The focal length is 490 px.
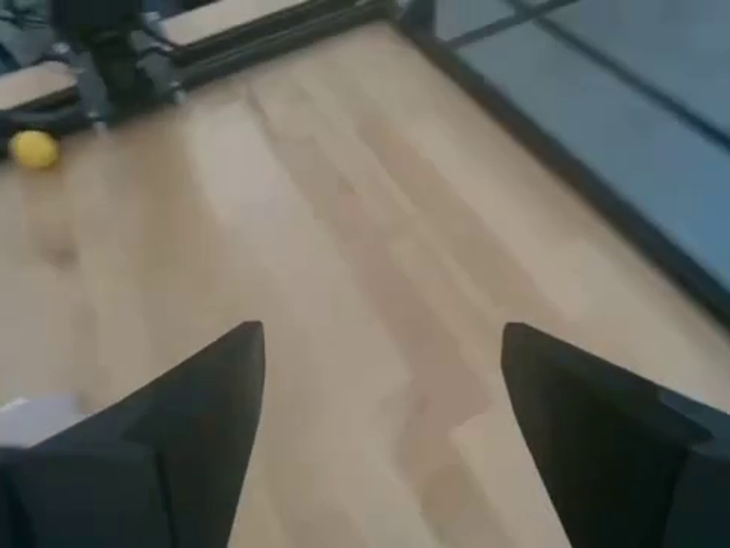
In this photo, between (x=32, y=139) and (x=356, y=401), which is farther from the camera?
(x=32, y=139)

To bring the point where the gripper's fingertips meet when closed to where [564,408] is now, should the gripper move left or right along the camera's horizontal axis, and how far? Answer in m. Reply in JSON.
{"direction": "right", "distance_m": 0.028}

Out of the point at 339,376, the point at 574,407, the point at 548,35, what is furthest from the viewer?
the point at 548,35

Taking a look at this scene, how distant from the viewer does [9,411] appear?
40.2 centimetres

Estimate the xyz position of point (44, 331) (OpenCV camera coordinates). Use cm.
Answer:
(-30.6, 5.4, 45.5)

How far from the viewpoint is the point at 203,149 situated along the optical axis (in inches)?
23.00

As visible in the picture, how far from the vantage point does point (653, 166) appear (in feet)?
5.384

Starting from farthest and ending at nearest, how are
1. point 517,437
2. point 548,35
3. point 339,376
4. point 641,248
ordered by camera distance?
point 548,35, point 641,248, point 339,376, point 517,437

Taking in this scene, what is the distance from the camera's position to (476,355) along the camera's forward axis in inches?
16.61

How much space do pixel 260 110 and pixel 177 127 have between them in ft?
0.352

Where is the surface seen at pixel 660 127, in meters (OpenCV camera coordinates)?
(1.005, -0.500, 1.741)

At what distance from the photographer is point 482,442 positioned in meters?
0.383

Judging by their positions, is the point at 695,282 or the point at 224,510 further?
the point at 695,282

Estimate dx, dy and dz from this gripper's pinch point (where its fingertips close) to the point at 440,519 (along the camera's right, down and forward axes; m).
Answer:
(0.049, 0.156, 0.245)

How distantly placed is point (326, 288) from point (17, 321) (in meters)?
0.303

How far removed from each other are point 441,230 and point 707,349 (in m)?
0.240

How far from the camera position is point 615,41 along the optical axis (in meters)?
2.025

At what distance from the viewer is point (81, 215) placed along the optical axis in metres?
0.536

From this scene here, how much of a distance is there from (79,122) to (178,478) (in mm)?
675

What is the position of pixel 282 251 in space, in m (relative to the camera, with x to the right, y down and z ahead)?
(-0.083, -0.022, 0.493)

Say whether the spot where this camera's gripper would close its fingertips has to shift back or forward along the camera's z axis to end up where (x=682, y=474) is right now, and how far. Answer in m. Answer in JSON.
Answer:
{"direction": "back", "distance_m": 0.050}

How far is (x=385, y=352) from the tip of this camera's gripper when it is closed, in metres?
0.322

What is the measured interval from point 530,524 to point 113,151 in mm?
586

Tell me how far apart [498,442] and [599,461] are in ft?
1.085

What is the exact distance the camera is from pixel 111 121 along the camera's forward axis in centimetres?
61.4

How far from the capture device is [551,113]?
181.6cm

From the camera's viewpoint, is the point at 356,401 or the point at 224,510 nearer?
the point at 224,510
